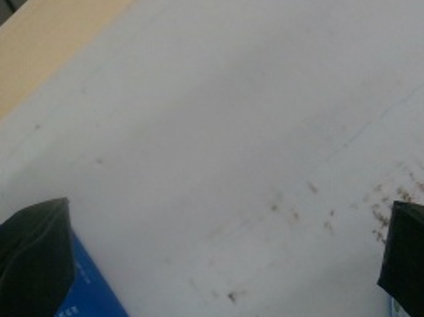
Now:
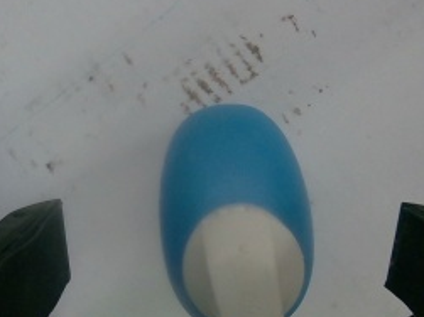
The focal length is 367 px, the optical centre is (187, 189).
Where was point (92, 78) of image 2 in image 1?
[275, 207]
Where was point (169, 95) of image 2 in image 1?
[359, 222]
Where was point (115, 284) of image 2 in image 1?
out of view
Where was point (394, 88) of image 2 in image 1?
out of view
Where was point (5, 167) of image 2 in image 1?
[186, 297]
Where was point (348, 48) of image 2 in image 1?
out of view
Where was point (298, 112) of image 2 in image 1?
out of view
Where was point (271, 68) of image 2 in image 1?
out of view
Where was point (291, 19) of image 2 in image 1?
out of view
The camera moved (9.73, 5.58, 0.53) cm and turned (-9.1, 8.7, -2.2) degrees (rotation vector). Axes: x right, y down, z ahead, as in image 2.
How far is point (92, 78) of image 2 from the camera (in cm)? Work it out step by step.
Same point in image 1: (275, 207)
Lens distortion: small
With the camera's turn undone = (275, 207) rotated by (9.1, -8.7, 2.2) degrees = (218, 151)
Shift in x = 218 - 92 = 126 px
Pixels from centre = 218 - 187 = 31 px
Depth = (focal length * move right - pixels from centre * move ahead) / shift = (367 * 9.73 - 31 * 0.53) / 126 = (3570.91 - 16.43) / 126 = 3554.48 / 126 = 28.2 cm
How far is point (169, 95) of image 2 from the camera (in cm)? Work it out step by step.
Same point in image 1: (359, 222)
Lens distortion: small
With the camera's turn undone = (359, 222) rotated by (9.1, -8.7, 2.2) degrees = (294, 168)
Shift in x = 294 - 169 = 125 px
Pixels from centre = 294 - 187 = 107 px
Depth = (focal length * move right - pixels from centre * move ahead) / shift = (367 * 9.73 - 107 * 0.53) / 125 = (3570.91 - 56.71) / 125 = 3514.2 / 125 = 28.1 cm
